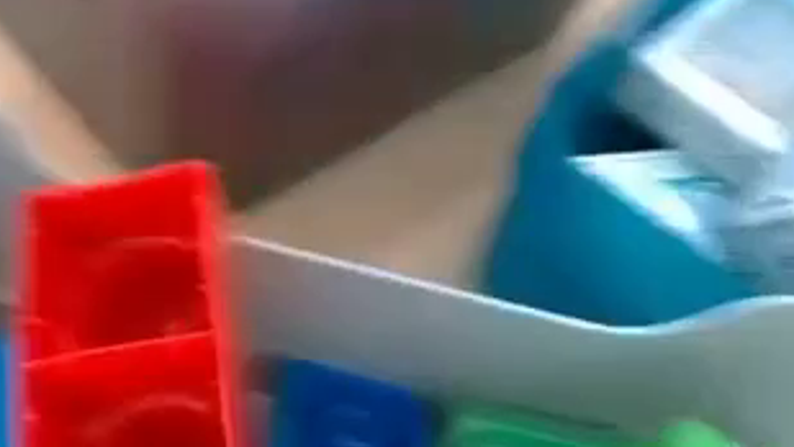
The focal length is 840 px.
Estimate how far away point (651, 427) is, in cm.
18.4
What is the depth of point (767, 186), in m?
0.21
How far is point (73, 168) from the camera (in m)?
0.22
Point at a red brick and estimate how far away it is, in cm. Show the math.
Pixel: (127, 355)
Edge pixels: (17, 387), (235, 369)
Size in the image = sqrt((235 - 17)^2 + (387 - 369)^2) = 219 px
Real size ≈ 3.2 cm
Distance from the camera = focal length * real size / size in the image = 840 * 3.2 / 219 = 12.3 cm
